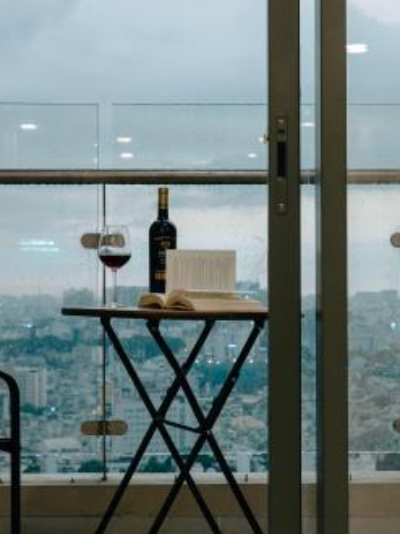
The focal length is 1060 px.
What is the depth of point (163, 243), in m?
3.205
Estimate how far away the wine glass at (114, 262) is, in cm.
335.0
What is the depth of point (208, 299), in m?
2.885
